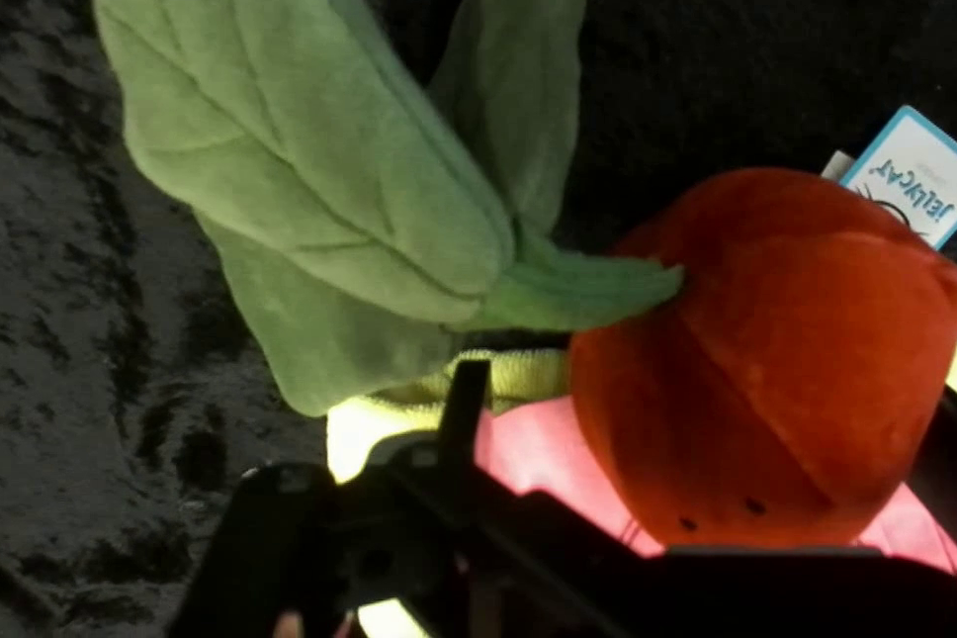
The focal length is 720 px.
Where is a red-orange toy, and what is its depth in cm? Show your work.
Pixel: (776, 350)
Edges: (645, 314), (919, 445)
Size in pixels = √((919 − 645)² + (445 − 314)²) = 304 px
Physical size ≈ 4.9 cm
Distance = focal length × physical size ÷ size in pixels = 720 × 4.9 ÷ 304 = 11.6 cm
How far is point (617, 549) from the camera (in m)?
0.087
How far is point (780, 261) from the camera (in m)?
0.119
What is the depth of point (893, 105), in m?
0.174
